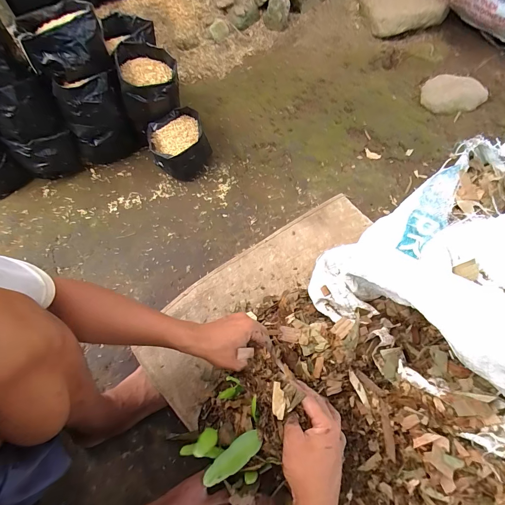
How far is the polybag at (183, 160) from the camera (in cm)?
80.9
